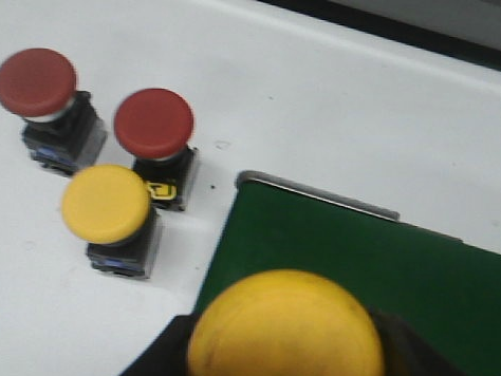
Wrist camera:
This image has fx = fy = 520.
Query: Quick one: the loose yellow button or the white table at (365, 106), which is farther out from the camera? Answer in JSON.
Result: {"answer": "white table"}
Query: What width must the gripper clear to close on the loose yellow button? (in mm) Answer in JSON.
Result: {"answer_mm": 37}
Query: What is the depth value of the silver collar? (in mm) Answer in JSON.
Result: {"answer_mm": 262}
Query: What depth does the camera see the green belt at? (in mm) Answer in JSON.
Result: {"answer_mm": 239}
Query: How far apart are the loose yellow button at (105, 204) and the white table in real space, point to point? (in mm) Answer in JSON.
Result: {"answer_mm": 194}
